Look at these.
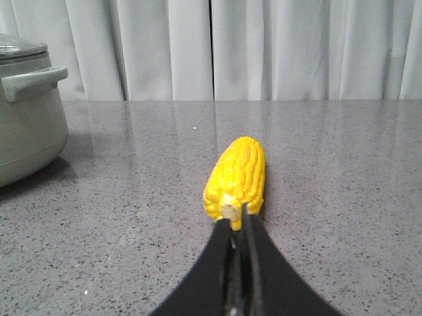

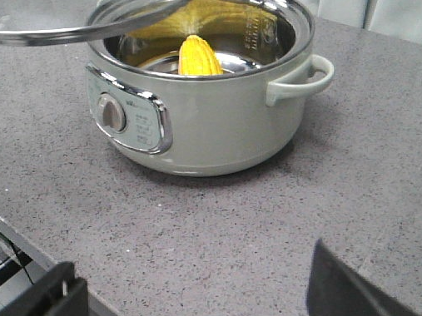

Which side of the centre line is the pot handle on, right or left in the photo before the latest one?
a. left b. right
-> a. left
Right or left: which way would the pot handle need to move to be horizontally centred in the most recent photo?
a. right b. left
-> b. left
